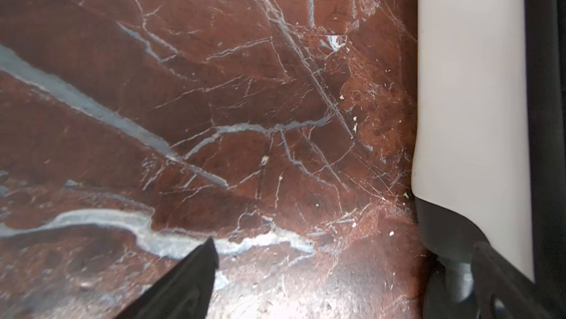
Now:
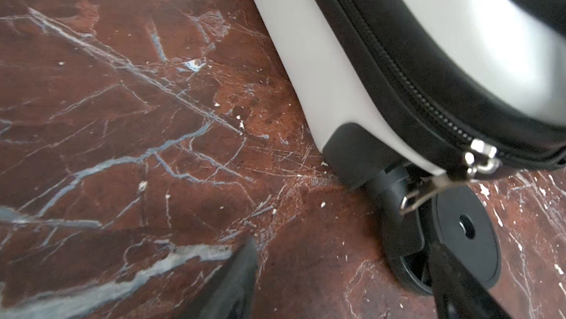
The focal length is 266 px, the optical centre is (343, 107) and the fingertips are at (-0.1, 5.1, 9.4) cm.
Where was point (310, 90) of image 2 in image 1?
[445, 152]
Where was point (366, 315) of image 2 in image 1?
out of view
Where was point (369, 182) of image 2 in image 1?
[449, 260]
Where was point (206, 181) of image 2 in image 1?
[312, 175]
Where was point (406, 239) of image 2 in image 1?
out of view
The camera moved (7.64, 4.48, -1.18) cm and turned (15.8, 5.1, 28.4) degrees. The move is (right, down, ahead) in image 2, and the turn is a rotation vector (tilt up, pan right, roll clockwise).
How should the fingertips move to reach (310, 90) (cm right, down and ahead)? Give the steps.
In image 1: (445, 152)
Lens distortion: small
With the camera's turn undone = (445, 152) rotated by (-15.8, -5.1, -28.4) degrees = (452, 175)
Parallax in x = 452 - 310 = 142 px
Pixels from centre = 452 - 343 = 109 px
Depth = (focal length * move right - pixels from centre * move ahead) / parallax = (266 * 7.64 - 109 * (-1.18)) / 142 = (2032.24 - (-128.62)) / 142 = 2160.86 / 142 = 15.2 cm
Right of the camera = (x - centre x) * depth / focal length = (310 - 343) * 15.2 / 266 = -1.9 cm
Down from the camera = (y - centre y) * depth / focal length = (90 - 107) * 15.2 / 266 = -1.0 cm
Offset = (right, down, depth) - fingertips = (-1.9, -1.0, 15.2) - (-0.1, 5.1, 9.4) = (-1.8, -6.1, 5.8) cm
Between the fingers? no
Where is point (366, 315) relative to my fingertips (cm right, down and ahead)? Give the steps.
In image 1: out of view, so can't triangulate
Depth by eye ≈ 14.8 cm
Right of the camera ≈ 1.3 cm
Down from the camera ≈ 10.8 cm
Offset = (right, down, depth) - fingertips = (1.3, 10.8, 14.8) - (-0.1, 5.1, 9.4) = (1.4, 5.7, 5.4) cm
Between the fingers? no
